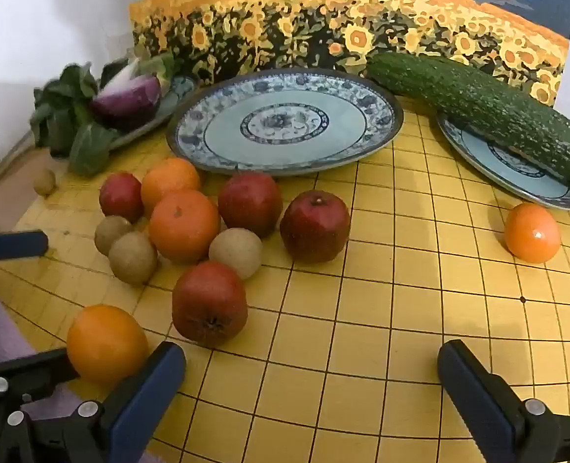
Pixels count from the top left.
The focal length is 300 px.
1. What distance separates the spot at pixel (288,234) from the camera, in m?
0.129 meters.
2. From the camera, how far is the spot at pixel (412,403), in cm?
9.3 centimeters.
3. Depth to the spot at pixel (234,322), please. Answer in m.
0.107 meters.
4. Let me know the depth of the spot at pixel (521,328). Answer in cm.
10.4 centimeters.
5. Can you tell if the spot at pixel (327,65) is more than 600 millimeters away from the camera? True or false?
False.
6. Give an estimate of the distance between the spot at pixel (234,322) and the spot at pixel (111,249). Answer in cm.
7.7 centimeters.
